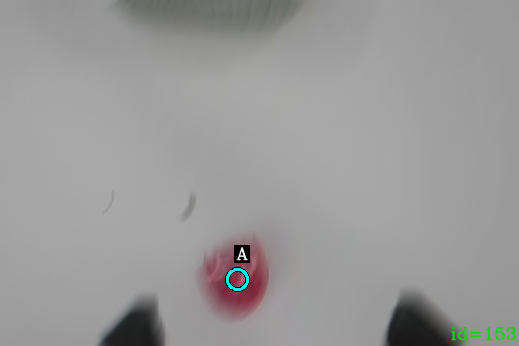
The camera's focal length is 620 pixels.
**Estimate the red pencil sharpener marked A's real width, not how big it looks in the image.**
3.7cm

